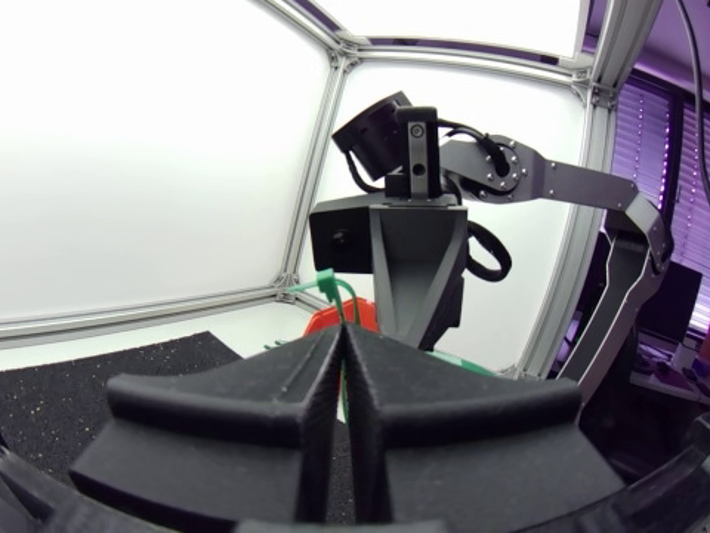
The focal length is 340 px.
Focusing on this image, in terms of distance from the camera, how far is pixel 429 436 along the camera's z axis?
37 millimetres

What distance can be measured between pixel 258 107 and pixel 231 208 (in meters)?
0.256

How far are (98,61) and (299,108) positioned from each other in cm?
56.8

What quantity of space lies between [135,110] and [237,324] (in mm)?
523

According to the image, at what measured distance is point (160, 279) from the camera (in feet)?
2.134

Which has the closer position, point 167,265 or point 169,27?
point 169,27

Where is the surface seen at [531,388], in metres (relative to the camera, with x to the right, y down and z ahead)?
(0.026, 0.019, 0.043)

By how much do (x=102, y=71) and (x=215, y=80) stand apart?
26.1 cm

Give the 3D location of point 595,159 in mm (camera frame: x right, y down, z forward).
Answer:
(539, -225, 578)

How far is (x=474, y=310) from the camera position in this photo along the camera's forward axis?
2.552 feet

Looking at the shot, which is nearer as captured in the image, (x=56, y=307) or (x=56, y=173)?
(x=56, y=173)

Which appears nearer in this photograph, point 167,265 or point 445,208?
point 445,208

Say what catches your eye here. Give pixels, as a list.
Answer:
- tie [333,285]

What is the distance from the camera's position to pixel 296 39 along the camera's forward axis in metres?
0.729

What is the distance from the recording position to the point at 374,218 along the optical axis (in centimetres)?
16.3

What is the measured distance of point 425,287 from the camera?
14.4 centimetres

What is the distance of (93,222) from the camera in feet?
1.559

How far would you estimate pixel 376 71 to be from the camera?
0.837m
